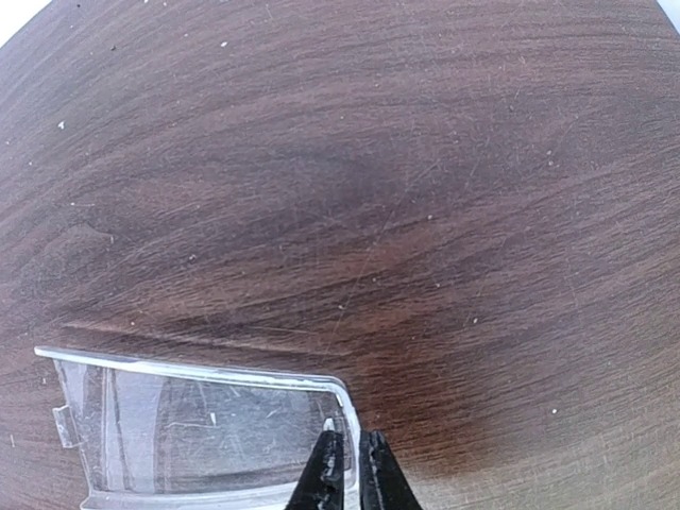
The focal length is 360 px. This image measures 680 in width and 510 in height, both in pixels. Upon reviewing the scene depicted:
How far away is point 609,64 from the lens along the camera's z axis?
108 millimetres

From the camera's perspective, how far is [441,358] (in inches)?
4.19

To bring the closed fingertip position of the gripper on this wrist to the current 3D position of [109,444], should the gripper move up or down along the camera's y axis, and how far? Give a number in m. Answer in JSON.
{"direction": "down", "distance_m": 0.030}

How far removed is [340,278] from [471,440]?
0.069 m

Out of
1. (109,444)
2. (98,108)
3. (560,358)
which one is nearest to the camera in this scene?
(560,358)

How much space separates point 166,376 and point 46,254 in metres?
0.097

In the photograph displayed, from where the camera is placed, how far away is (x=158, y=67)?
14.0 centimetres

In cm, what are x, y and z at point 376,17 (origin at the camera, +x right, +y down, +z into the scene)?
(1.3, -9.6, 12.5)

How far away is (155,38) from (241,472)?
0.200 metres

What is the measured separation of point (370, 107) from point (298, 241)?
0.175 ft

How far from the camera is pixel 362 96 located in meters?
0.121

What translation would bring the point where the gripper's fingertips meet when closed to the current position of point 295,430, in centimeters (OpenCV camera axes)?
(-1.8, 0.4, 1.7)

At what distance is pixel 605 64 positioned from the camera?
0.355 feet

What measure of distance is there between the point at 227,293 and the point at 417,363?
2.64 inches

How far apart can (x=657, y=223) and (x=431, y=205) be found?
0.089 metres

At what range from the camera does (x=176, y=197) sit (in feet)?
0.421

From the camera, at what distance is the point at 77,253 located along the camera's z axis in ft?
0.441

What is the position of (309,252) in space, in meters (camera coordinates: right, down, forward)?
(-0.011, 0.000, 0.117)

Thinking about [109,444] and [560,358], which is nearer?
[560,358]

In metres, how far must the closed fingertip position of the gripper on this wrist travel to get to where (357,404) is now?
0.018

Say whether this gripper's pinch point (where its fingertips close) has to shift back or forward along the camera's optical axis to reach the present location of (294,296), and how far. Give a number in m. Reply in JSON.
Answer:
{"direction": "forward", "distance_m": 0.024}

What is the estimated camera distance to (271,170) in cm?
12.3

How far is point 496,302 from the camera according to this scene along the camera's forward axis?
0.106m

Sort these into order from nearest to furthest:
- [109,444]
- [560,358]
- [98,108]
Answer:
[560,358] < [109,444] < [98,108]

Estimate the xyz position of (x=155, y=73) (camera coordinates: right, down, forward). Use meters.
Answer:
(-0.089, -0.084, 0.140)

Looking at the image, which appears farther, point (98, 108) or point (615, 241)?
point (98, 108)
